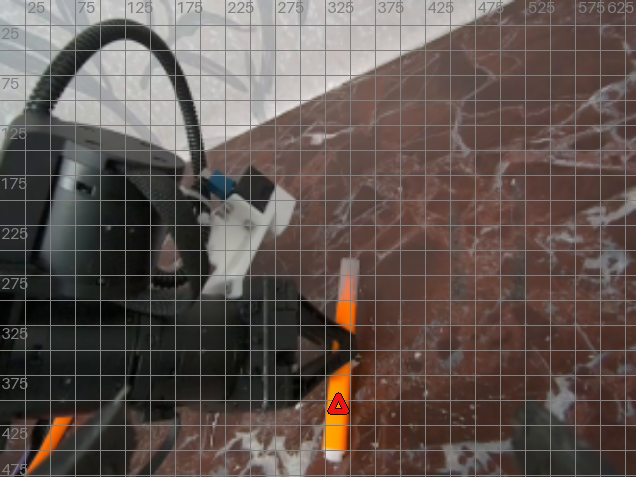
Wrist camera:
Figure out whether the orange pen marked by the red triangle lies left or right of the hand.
Right.
